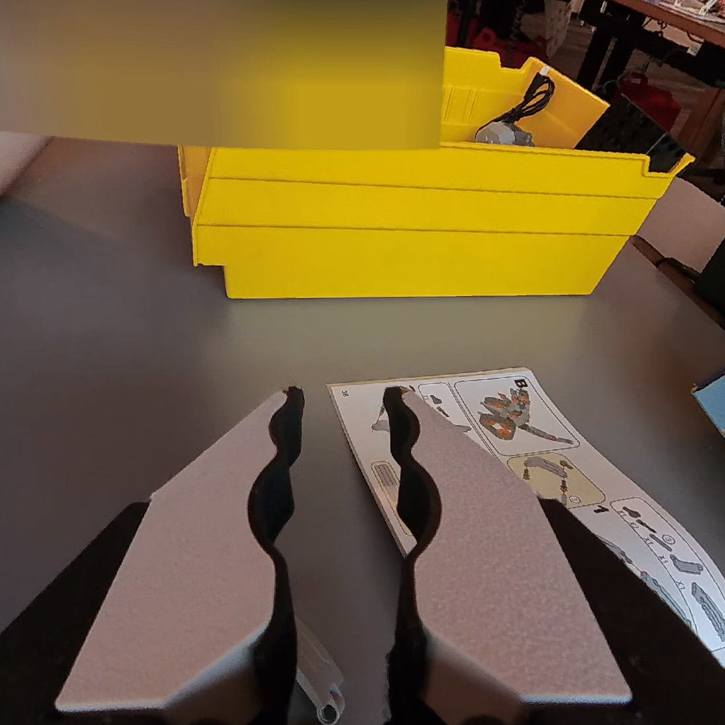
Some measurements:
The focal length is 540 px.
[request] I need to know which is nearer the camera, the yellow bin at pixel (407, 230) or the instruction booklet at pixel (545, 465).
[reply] the instruction booklet
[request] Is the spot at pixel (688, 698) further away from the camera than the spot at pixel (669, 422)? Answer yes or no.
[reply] no
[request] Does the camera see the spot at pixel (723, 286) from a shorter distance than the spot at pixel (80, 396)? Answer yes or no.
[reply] no
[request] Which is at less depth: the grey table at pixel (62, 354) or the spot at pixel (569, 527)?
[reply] the spot at pixel (569, 527)
